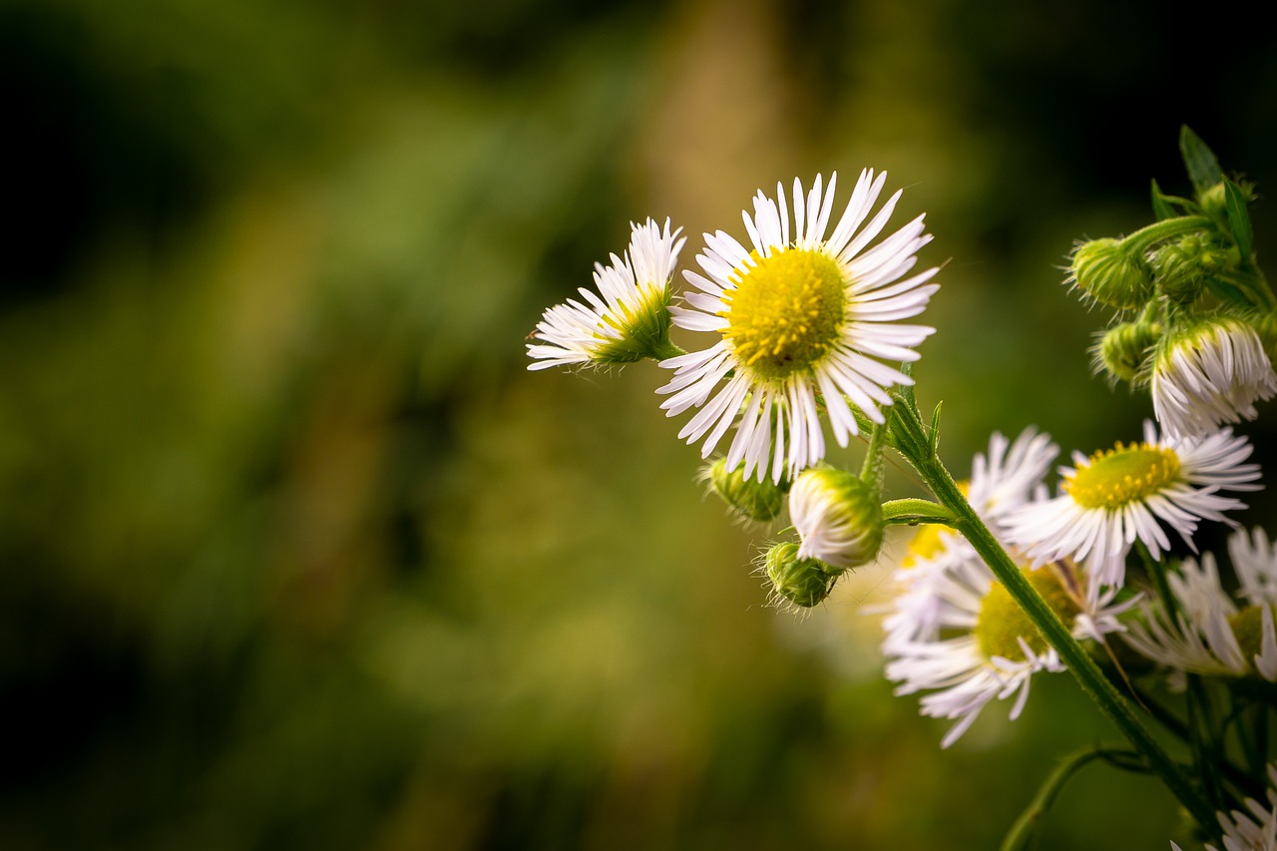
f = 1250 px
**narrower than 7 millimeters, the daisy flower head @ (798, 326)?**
No

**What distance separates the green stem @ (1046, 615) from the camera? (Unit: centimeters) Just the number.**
6.1

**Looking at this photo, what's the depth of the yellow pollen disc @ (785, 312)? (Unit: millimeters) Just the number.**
64

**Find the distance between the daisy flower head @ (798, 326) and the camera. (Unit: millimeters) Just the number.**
65

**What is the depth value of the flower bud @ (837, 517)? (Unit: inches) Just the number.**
2.3

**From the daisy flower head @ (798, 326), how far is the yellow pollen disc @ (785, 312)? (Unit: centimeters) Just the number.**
0.1

